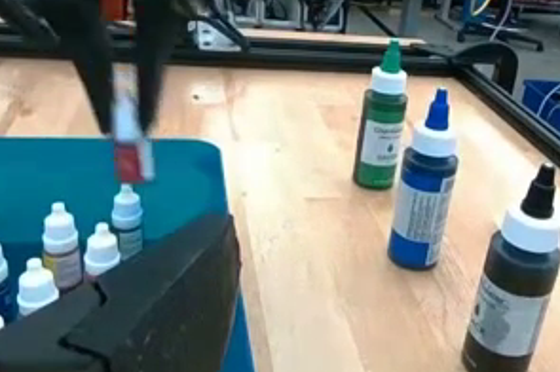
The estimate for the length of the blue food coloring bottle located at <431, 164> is twelve centimetres.
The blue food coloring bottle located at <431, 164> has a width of three centimetres.
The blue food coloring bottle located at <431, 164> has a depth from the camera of thirty-eight centimetres.
